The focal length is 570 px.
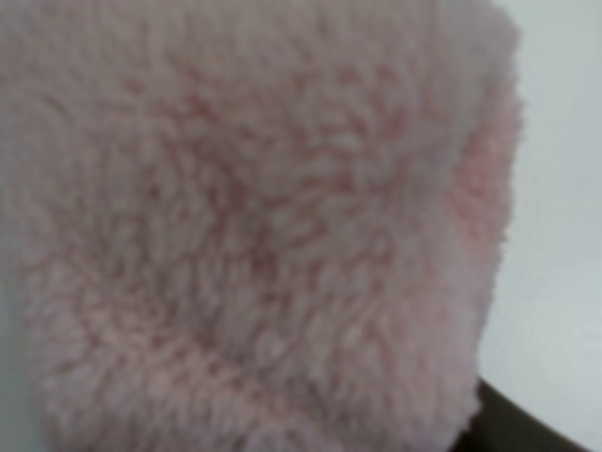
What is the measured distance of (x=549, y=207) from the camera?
0.458ft

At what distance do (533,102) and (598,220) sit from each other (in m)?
0.033

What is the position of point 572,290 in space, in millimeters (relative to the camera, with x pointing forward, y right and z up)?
(140, 66, -16)

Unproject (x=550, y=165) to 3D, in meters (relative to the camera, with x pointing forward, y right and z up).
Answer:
(0.140, 0.061, 0.014)

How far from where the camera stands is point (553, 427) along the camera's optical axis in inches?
5.46

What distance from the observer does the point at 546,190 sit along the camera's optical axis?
0.140 meters

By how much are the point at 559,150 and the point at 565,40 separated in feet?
0.089

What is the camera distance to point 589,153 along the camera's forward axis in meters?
0.141

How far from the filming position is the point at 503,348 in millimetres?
138

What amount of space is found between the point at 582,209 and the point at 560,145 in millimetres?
16

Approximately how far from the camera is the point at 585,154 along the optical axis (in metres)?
0.141

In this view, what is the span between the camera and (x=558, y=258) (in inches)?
5.49

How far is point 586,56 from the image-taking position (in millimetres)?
142

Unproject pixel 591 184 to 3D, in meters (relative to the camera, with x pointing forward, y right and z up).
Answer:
(0.141, 0.071, 0.009)

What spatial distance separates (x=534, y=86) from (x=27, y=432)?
0.460 ft

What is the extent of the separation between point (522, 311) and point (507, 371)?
0.015 m

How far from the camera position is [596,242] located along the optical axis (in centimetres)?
14.1
